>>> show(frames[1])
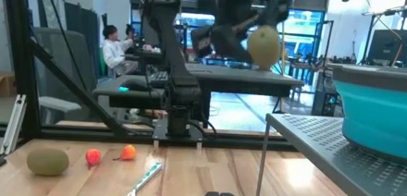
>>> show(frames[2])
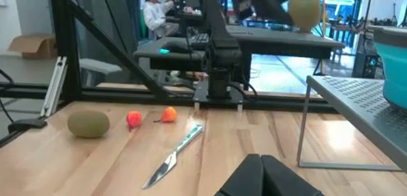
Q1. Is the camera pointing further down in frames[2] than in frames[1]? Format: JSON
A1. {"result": "yes"}

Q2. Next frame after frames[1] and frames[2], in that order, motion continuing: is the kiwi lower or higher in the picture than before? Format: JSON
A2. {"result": "higher"}

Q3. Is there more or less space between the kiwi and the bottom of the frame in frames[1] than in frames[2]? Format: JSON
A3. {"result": "less"}

